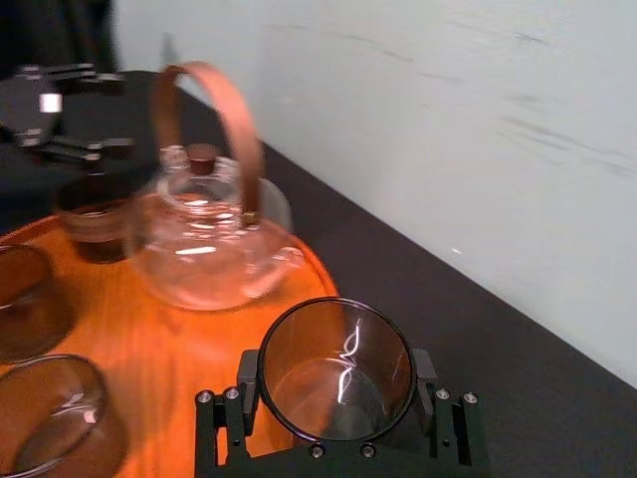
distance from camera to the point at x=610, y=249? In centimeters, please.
About 30.4 centimeters.

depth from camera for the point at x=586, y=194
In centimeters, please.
About 30.3 centimeters.

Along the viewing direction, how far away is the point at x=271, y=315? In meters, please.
About 0.342 meters.

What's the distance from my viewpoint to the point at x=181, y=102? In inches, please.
About 27.0 inches.

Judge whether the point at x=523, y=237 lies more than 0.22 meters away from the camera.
Yes.

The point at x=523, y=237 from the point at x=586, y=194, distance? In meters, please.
About 0.065 meters.

